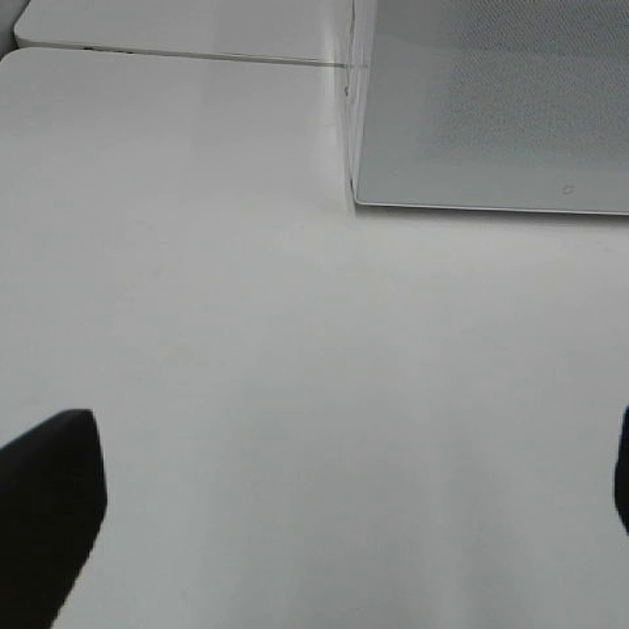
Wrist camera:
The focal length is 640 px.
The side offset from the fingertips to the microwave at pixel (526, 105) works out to twelve centimetres to the right.
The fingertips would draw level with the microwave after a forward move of thirty-seven centimetres.
